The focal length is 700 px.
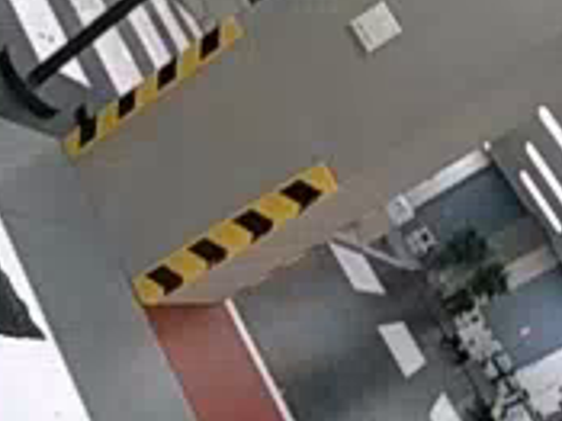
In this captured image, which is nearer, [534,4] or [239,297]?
[534,4]

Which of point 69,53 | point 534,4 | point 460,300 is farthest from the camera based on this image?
point 460,300

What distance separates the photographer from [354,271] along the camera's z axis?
297.56 inches

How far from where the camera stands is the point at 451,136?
2491mm

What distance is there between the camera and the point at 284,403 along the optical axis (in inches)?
128.83

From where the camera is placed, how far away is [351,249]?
329.73 inches

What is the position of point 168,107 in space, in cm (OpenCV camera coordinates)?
(-41.0, -36.7, 249.6)

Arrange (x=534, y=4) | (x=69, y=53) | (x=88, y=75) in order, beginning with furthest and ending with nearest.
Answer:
(x=88, y=75) → (x=69, y=53) → (x=534, y=4)

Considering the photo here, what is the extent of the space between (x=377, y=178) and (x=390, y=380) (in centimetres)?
385.1

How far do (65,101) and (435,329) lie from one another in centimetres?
944.2

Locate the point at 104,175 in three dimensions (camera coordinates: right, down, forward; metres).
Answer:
(-0.658, -0.130, 2.536)

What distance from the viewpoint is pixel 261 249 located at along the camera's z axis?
8.552ft

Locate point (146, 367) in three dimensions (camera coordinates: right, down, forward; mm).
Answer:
(-439, 509, 2201)

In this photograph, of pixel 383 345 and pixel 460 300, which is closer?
pixel 383 345

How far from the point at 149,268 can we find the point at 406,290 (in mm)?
8701

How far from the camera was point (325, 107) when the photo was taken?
2.316 metres

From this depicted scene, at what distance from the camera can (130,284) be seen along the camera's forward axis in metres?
2.450

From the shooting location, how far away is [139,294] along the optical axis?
2.461m

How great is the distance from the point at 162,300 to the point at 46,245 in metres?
0.561

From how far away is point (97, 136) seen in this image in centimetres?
256.9

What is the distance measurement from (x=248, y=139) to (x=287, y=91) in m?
0.204

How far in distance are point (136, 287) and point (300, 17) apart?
1090 mm
